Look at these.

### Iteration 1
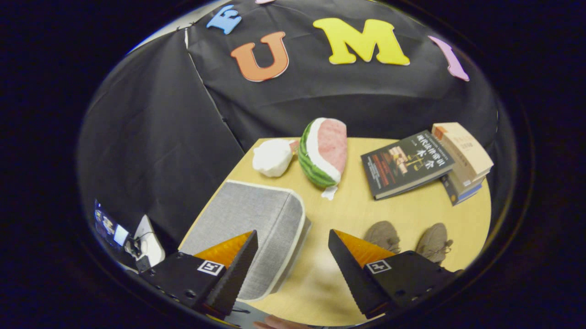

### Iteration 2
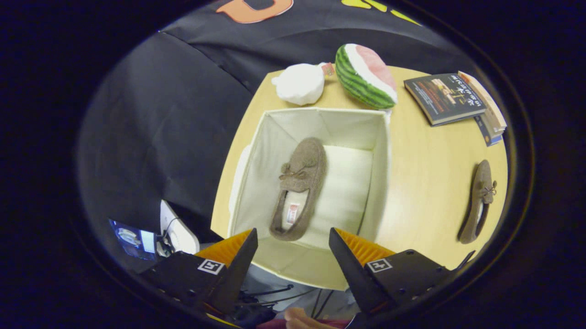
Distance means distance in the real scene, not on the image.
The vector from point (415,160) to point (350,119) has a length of 21 centimeters.
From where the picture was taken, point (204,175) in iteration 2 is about 87 centimeters away.
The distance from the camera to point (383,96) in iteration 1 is 49 centimeters.
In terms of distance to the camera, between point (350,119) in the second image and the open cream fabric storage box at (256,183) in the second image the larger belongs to the open cream fabric storage box at (256,183) in the second image.
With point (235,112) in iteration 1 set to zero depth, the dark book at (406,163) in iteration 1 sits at -53 centimeters.
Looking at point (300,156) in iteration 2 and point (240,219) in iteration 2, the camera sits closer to point (240,219) in iteration 2.
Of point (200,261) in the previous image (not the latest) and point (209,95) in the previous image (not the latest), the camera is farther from point (209,95) in the previous image (not the latest).
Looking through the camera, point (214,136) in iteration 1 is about 90 centimeters away.
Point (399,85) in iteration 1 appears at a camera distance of 41 centimeters.
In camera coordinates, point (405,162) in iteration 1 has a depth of 33 centimeters.
